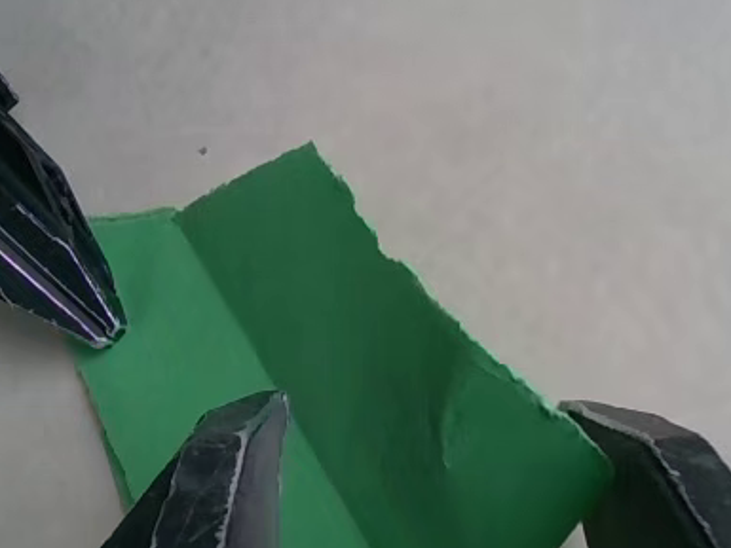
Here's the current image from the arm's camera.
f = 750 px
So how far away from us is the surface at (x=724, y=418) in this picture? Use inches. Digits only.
4.2

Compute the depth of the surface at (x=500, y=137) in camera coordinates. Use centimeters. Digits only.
14.3

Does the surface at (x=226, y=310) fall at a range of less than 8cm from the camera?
No

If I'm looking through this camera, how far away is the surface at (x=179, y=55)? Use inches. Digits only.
7.5

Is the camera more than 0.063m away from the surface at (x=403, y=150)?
Yes

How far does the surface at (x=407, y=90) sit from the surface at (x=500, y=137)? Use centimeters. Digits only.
2.5

